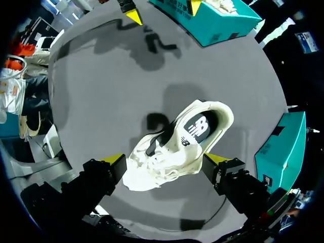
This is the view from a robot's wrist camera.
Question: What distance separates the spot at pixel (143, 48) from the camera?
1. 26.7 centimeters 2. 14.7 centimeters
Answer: 1.

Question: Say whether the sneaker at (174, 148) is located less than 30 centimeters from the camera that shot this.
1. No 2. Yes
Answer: 2.

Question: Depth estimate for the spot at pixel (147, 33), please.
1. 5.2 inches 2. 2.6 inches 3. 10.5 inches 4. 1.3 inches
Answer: 3.

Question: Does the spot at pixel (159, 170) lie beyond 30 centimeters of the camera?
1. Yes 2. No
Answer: 2.

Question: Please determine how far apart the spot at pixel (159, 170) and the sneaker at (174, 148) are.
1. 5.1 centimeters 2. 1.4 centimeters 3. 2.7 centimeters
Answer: 1.

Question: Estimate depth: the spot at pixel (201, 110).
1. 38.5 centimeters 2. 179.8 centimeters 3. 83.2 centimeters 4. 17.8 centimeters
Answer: 4.

